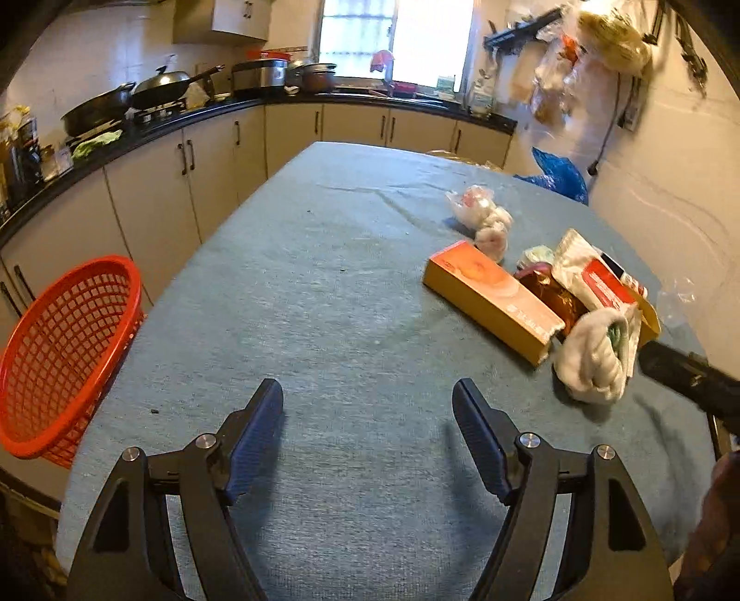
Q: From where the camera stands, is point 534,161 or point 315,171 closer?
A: Point 315,171.
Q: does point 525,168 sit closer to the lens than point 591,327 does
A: No.
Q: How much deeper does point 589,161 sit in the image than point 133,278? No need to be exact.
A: 0.48 meters.
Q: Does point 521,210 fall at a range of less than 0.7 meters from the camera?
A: Yes.
